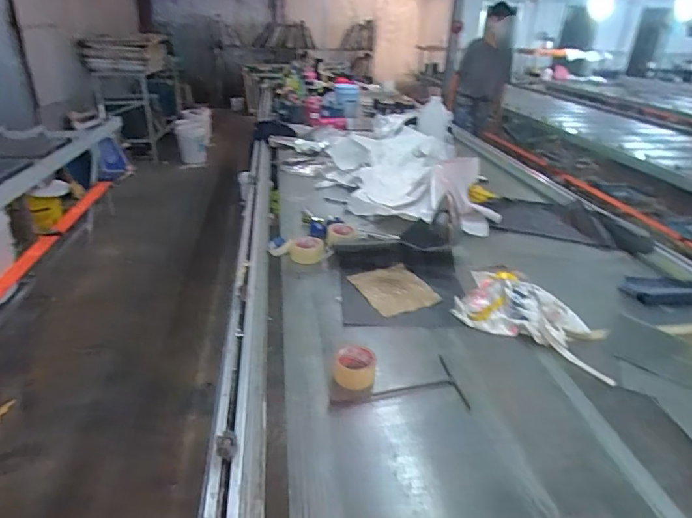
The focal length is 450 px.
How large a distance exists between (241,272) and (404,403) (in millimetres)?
603

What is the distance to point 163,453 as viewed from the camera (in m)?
1.59

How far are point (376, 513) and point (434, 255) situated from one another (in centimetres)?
78.4

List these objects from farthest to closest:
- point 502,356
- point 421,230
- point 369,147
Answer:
1. point 369,147
2. point 421,230
3. point 502,356

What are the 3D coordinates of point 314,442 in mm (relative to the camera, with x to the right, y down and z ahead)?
(-56, 327, 810)

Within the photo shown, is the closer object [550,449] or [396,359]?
[550,449]

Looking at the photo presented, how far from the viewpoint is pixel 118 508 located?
1417mm

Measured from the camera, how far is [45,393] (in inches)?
69.41

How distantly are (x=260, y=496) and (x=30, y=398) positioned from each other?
1469 millimetres

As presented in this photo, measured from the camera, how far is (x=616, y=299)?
4.033 ft

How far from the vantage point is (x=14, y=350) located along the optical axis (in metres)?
1.84

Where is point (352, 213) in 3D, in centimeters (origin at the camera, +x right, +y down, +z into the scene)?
(2.6, -17.1, 171.2)

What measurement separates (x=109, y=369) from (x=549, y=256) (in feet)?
5.80

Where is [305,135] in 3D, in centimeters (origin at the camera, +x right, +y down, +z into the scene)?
(-22.3, -68.0, 249.0)

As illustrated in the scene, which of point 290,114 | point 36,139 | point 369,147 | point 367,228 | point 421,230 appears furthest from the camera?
point 290,114

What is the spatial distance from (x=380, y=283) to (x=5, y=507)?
1376 millimetres

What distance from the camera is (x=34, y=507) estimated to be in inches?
56.35

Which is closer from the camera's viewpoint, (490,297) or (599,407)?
(599,407)

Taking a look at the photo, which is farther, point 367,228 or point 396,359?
point 367,228

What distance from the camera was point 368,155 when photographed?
2.16 meters

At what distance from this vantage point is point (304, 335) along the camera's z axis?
1.10 meters

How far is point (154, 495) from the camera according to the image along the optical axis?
144.5cm

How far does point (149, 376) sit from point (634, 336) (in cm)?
174.6
